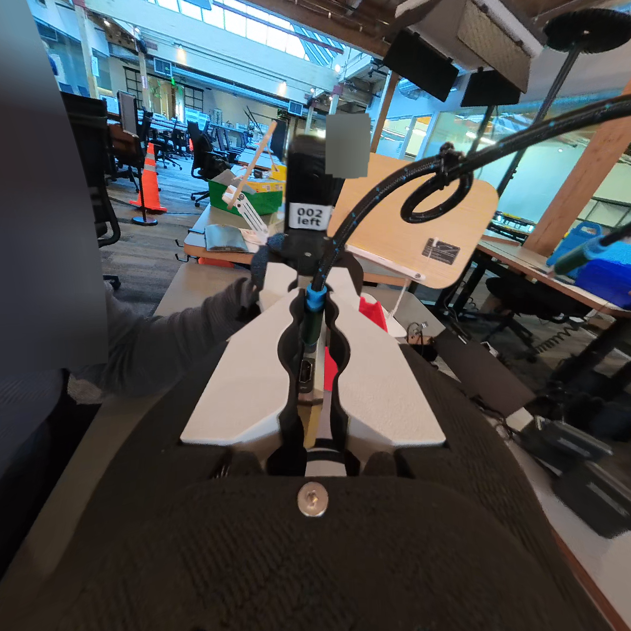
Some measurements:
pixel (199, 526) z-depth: 5 cm
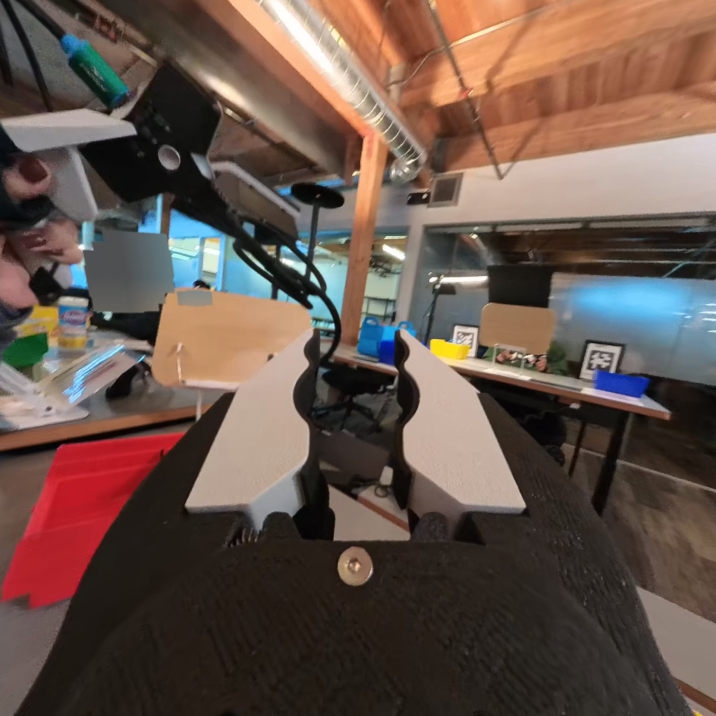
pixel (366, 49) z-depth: 259 cm
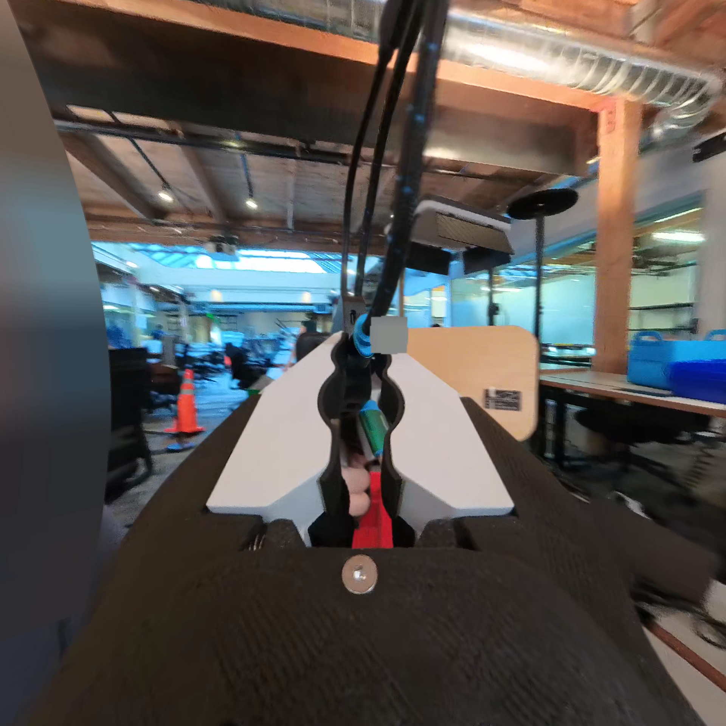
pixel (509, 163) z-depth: 238 cm
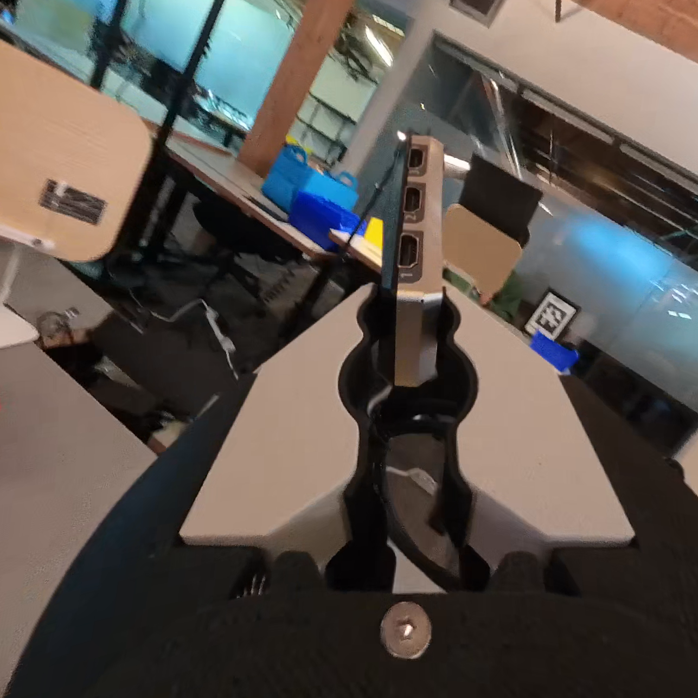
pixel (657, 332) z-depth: 324 cm
